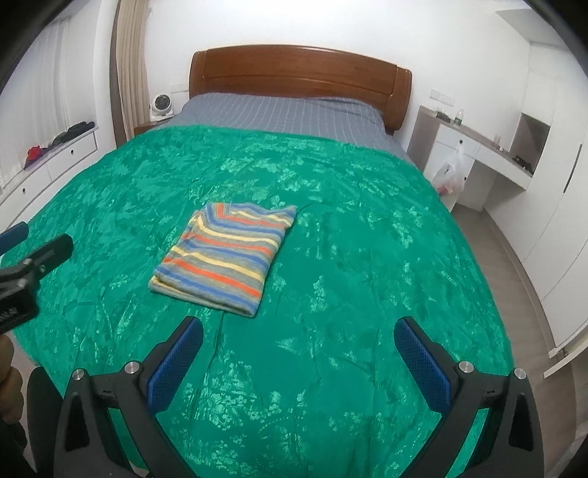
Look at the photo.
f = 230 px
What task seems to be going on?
Someone or something seems to be folding or laying out a piece of fabric on a bed.
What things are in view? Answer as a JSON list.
["bed", "wooden headboard", "green patterned bed cover", "grey bedding", "folded striped cloth", "curtain", "white drawers", "dark and red items on the drawers", "small white round device", "desk or dressing table", "plastic bag", "white cabinets", "gripper fingers"]
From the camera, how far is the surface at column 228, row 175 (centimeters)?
61.8 cm
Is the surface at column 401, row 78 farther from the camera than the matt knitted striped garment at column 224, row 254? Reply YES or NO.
YES
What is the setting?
A bedroom
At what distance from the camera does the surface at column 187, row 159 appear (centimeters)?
69.8 cm
